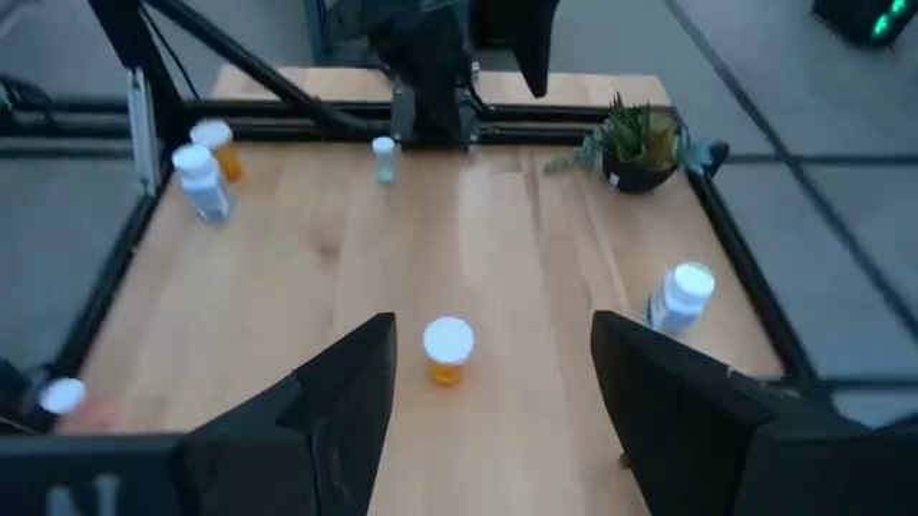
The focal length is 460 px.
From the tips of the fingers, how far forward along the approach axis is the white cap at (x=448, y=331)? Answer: Approximately 27.4 cm.
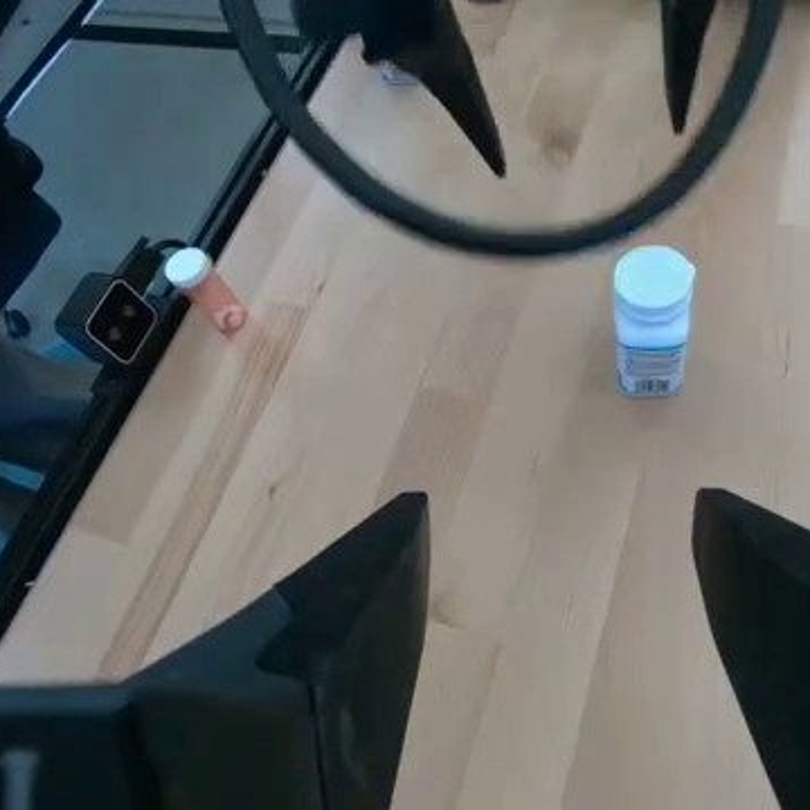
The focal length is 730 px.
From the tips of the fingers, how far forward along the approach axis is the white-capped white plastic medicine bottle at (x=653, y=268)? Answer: Approximately 26.9 cm.
